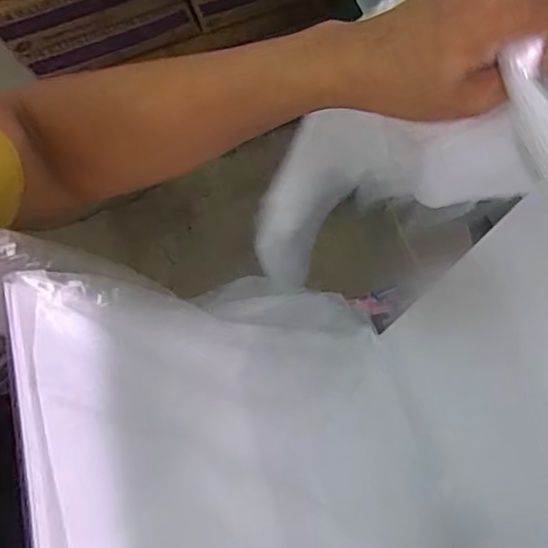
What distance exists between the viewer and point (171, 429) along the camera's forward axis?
25.2 cm

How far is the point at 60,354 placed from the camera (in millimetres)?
216

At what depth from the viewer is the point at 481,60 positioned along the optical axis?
0.206m

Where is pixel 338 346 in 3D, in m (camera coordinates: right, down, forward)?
(0.052, 0.048, 0.433)

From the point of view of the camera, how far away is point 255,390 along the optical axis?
31.8cm

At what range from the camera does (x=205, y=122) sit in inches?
11.37

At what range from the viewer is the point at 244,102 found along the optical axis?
0.267 meters

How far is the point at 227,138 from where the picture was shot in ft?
1.001

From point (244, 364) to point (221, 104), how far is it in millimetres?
135

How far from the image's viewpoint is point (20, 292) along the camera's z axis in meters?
0.211

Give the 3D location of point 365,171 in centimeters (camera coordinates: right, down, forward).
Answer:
(7.6, -8.5, 43.6)

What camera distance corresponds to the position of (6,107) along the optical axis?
0.327 meters

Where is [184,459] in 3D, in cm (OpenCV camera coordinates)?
(-3.1, 6.8, 25.2)

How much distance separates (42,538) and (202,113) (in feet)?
0.593
